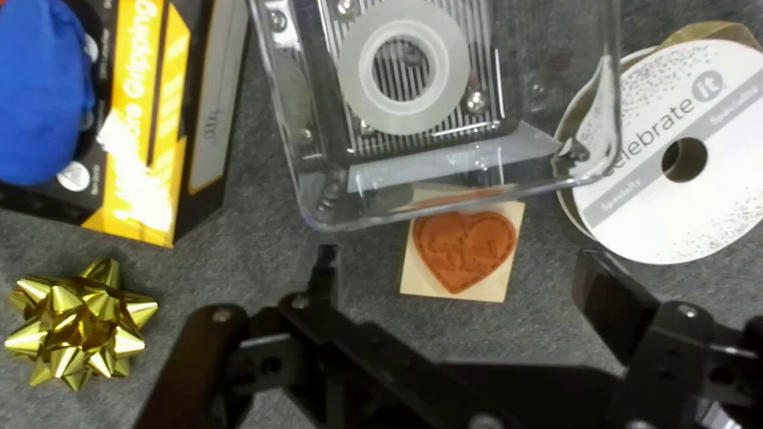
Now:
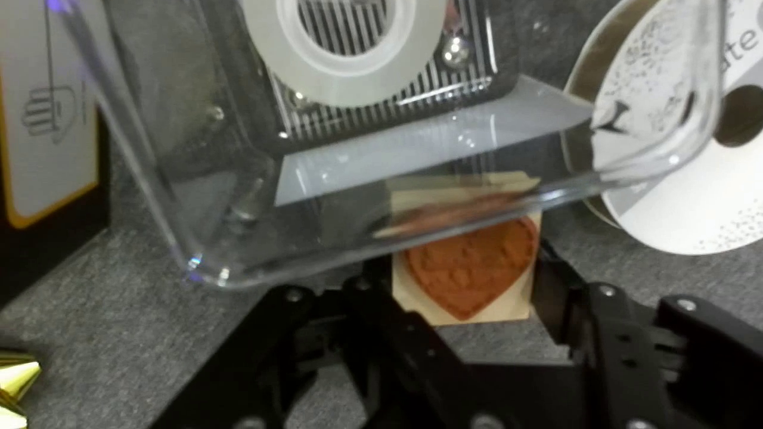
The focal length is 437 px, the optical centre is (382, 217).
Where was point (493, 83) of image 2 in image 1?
[502, 125]
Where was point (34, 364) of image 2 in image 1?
[154, 304]
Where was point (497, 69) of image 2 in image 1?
[504, 115]
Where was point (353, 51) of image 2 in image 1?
[404, 98]
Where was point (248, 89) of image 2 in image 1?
[330, 118]
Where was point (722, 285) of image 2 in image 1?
[689, 297]
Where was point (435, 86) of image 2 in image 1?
[460, 124]
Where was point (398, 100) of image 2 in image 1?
[433, 132]
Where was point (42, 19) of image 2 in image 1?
[219, 69]
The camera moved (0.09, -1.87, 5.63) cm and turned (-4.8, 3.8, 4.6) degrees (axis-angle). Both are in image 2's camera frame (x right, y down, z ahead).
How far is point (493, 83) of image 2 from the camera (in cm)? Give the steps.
Same point in image 1: (502, 125)
Lens distortion: small
Without the rotation = (502, 125) rotated by (4.8, -3.8, -4.6) degrees = (464, 79)
Disparity in x = 464 - 493 = -29 px
Pixels from centre = 464 - 382 = 82 px
Depth = (focal length × move right - pixels from centre × move ahead) / disparity = (437 × 0.09 - 82 × 5.63) / (-29) = (39.33 - 461.66) / (-29) = -422.33 / (-29) = 14.6 cm
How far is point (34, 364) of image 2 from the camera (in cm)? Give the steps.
Same point in image 1: (154, 304)
Lens distortion: small
Without the rotation = (154, 304) rotated by (4.8, -3.8, -4.6) degrees = (126, 288)
Disparity in x = 126 - 34 = 92 px
Pixels from centre = 126 - 382 = -256 px
Depth = (focal length × move right - pixels from centre × move ahead) / disparity = (437 × 0.09 - (-256) × 5.63) / 92 = (39.33 - (-1441.28)) / 92 = 1480.61 / 92 = 16.1 cm
